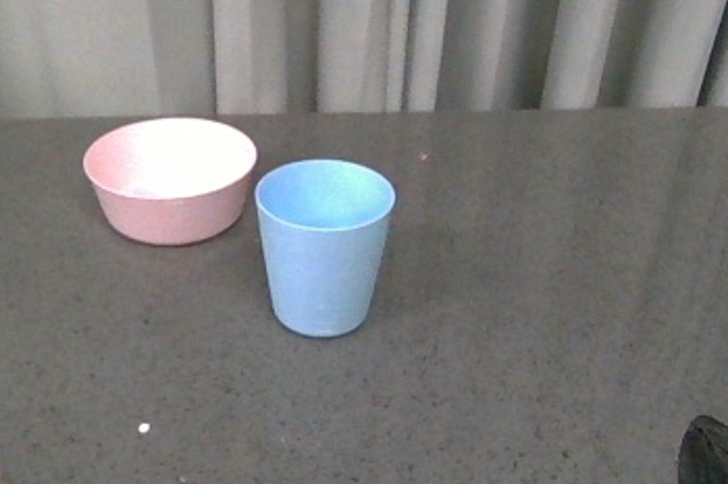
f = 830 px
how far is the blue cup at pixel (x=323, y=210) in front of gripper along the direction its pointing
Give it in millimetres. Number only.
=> 366
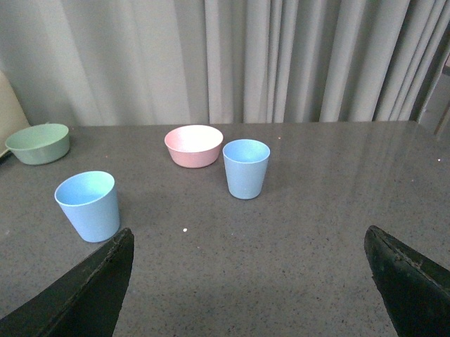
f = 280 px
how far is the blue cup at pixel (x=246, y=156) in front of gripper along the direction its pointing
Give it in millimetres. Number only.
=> 364
